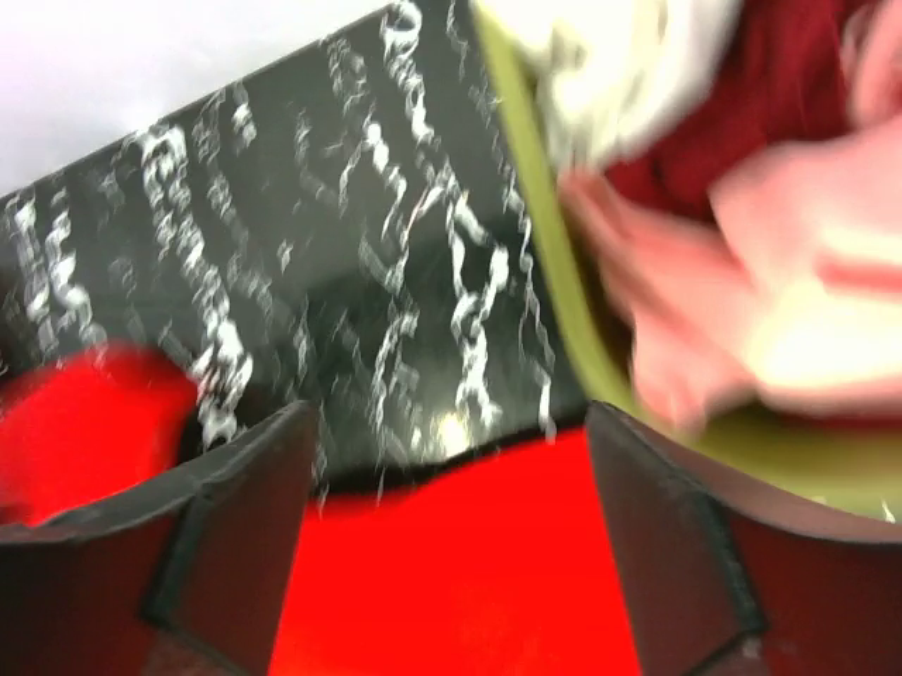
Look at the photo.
axial distance tip to the cloth at <778, 309> ... 1.3 inches
the cloth at <778, 309> lateral offset ... Right: 3.9 inches
